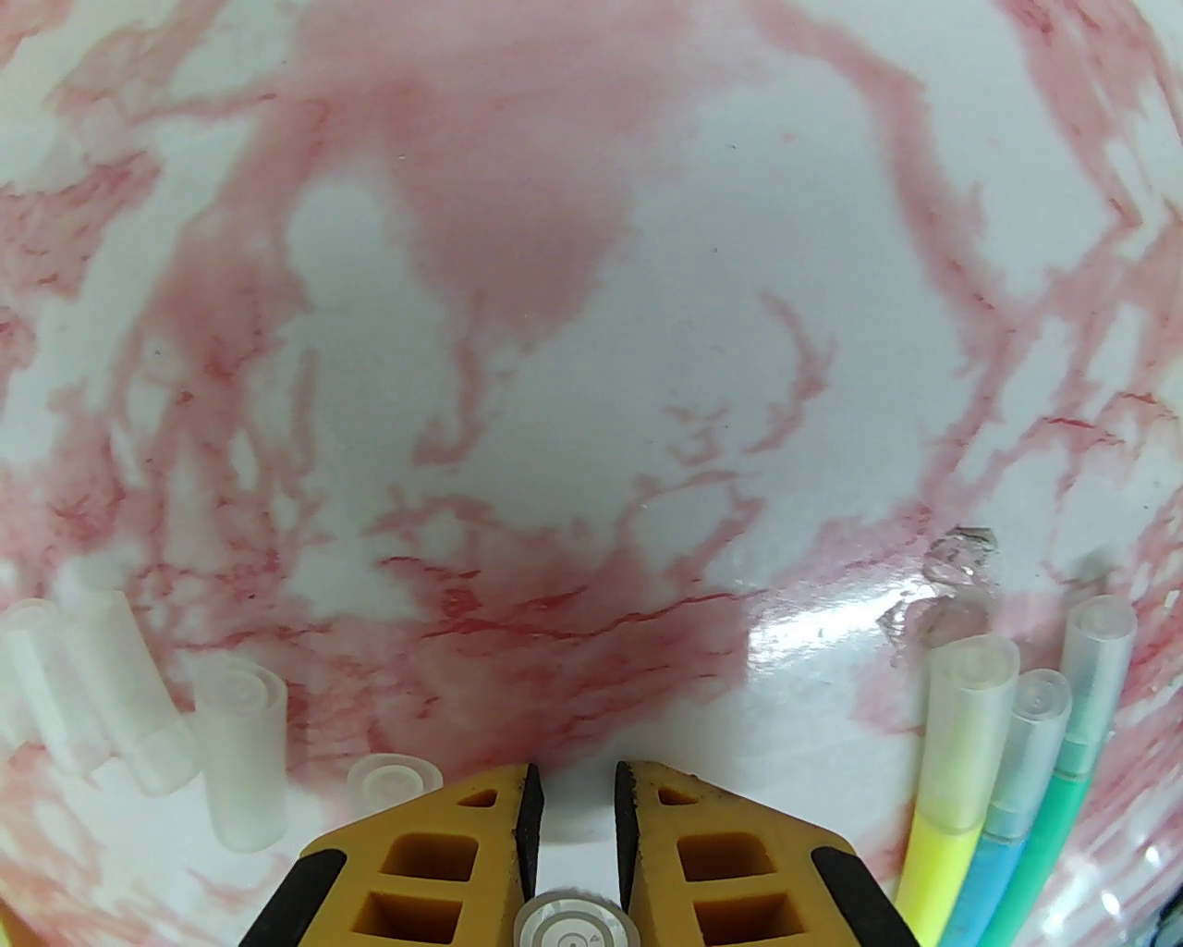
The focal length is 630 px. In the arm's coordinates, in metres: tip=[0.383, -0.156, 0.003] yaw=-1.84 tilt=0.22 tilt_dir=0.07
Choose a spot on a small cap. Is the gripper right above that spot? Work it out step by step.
Small cap: pixel (560, 918)
Spot straight below the gripper: (540, 766)
Error right in the image: about 0.004 m
Error up in the image: about 0.007 m (measured in the arm's xy plane; from this camera angle, the point appears below the landing spot)
Image right, in the arm's axes = (cos(yaw), sin(yaw)) = (cos(-1.84), sin(-1.84)) = (-0.266, -0.964)
Image up, in the arm's axes = (-sin(yaw), cos(yaw)) = (0.964, -0.266)
Move = error right * image right + error up * image up = 0.004 * (-0.266, -0.964) + 0.007 * (0.964, -0.266) = (0.006, -0.006) m
Target = tip + move = (0.383, -0.156) + (0.006, -0.006) = (0.389, -0.162) m
Distance to move = sqrt(0.006^2 + (-0.006)^2) = 0.008 m
Lined up (within 0.02 m)? 0.008 < 0.02, so yes
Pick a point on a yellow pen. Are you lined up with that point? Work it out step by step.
Yellow pen: pixel (971, 672)
Spot straight below the gripper: (540, 766)
Error right in the image: about 0.067 m
Error up in the image: about 0.019 m
Image right, in the arm's axes = (cos(yaw), sin(yaw)) = (cos(-1.84), sin(-1.84)) = (-0.266, -0.964)
Image up, in the arm's axes = (-sin(yaw), cos(yaw)) = (0.964, -0.266)
Move = error right * image right + error up * image up = 0.067 * (-0.266, -0.964) + 0.019 * (0.964, -0.266) = (0.000, -0.070) m
Target = tip + move = (0.383, -0.156) + (0.000, -0.070) = (0.383, -0.226) m
Distance to move = sqrt(0.000^2 + (-0.070)^2) = 0.070 m
Lined up (within 0.02 m)? 0.070 >= 0.02, so no
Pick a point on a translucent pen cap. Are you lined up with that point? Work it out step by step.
Translucent pen cap: pixel (1041, 711)
Spot straight below the gripper: (540, 766)
Error right in the image: about 0.089 m
Error up in the image: about 0.008 m
Image right, in the arm's axes = (cos(yaw), sin(yaw)) = (cos(-1.84), sin(-1.84)) = (-0.266, -0.964)
Image up, in the arm's axes = (-sin(yaw), cos(yaw)) = (0.964, -0.266)
Move = error right * image right + error up * image up = 0.089 * (-0.266, -0.964) + 0.008 * (0.964, -0.266) = (-0.016, -0.088) m
Target = tip + move = (0.383, -0.156) + (-0.016, -0.088) = (0.367, -0.244) m
Distance to move = sqrt((-0.016)^2 + (-0.088)^2) = 0.089 m
Lined up (within 0.02 m)? 0.089 >= 0.02, so no
